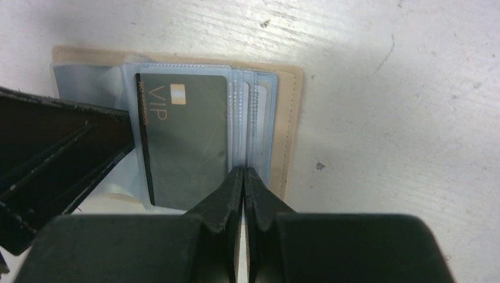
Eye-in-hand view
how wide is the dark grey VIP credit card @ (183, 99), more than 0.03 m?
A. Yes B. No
A. Yes

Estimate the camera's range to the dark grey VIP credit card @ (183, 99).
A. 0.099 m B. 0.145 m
B. 0.145 m

